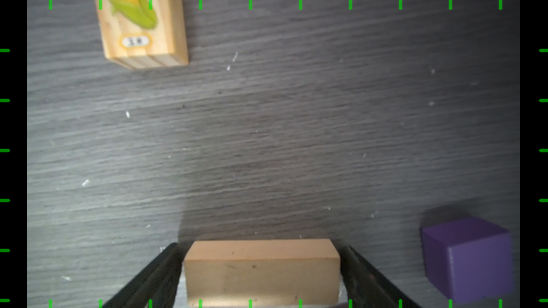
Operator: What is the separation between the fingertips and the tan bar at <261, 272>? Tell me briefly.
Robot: The separation between the fingertips and the tan bar at <261, 272> measures 1.2cm.
